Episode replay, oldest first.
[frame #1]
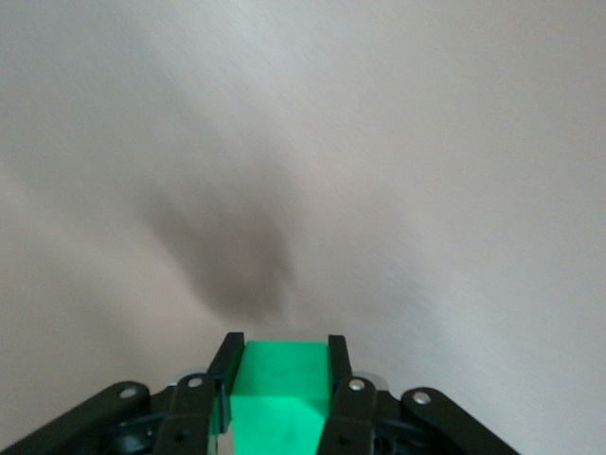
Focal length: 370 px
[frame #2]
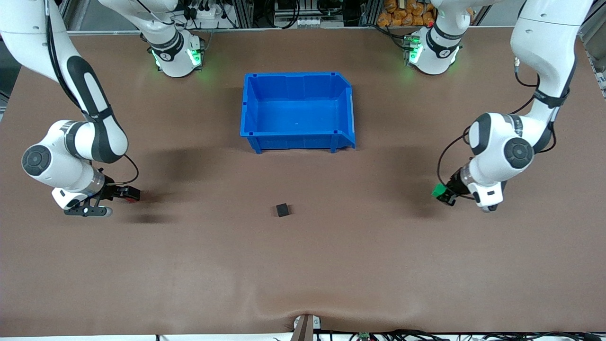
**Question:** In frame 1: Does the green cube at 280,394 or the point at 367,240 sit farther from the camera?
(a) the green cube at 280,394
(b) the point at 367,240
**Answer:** (b)

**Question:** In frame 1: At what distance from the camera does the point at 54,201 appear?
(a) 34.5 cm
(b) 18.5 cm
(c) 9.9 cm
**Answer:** (b)

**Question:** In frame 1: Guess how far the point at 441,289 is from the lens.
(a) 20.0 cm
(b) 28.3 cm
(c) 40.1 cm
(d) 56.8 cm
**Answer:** (a)

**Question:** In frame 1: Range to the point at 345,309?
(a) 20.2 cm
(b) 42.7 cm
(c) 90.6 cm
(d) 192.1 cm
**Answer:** (a)

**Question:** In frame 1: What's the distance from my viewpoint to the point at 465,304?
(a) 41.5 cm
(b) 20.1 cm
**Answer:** (b)

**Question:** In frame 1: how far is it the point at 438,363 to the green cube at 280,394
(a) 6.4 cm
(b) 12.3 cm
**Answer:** (b)

